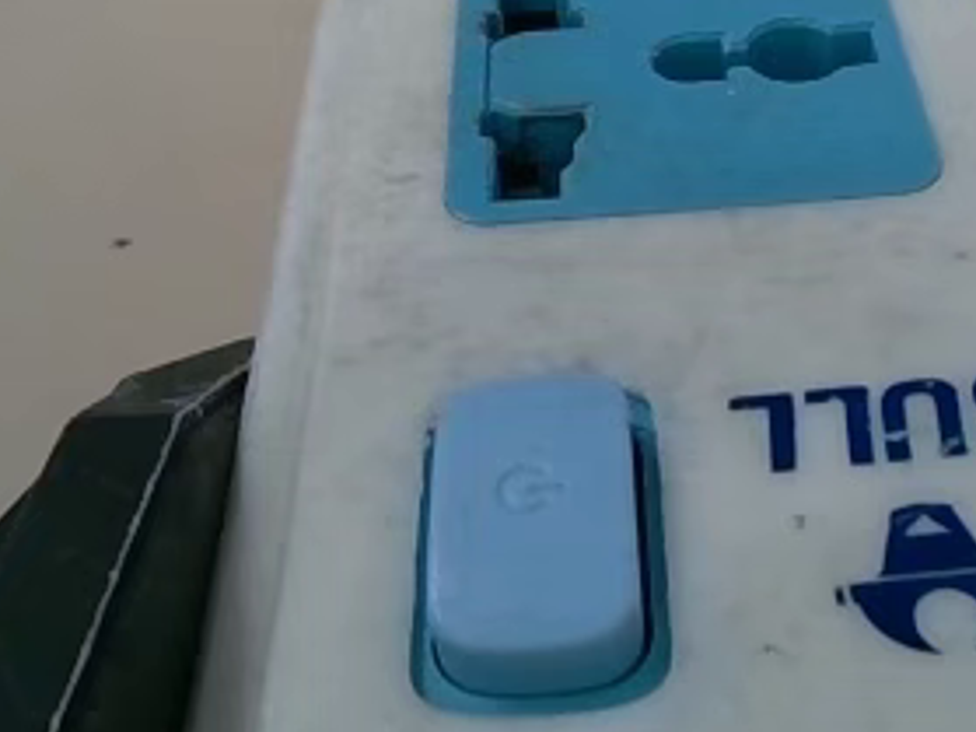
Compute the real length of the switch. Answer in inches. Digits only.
0.6
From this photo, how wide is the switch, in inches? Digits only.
0.4
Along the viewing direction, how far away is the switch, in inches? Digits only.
2.6
